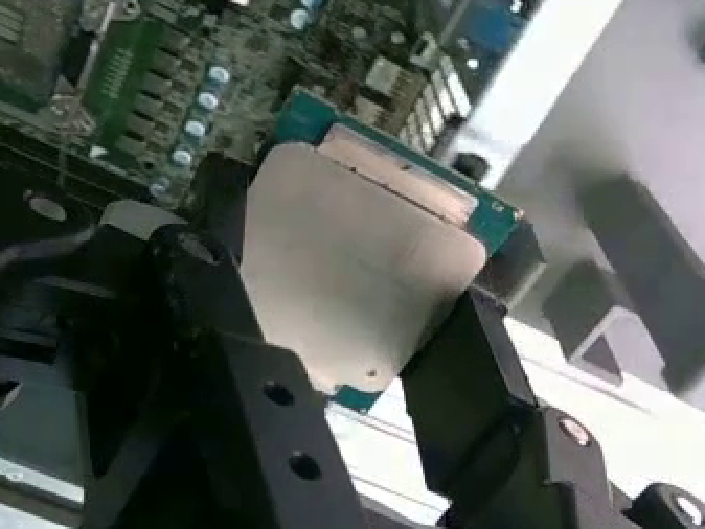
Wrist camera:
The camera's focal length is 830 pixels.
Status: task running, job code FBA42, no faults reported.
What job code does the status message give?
The job code is FBA42.

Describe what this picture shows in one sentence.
A black gripper holds a computer chip with a metal lid and a green edge, with a circuit board behind it at the upper left.

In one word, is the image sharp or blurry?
Blurry

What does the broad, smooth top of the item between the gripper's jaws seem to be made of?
It seems to be made of metal.

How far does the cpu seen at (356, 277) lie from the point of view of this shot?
15.0 centimeters.

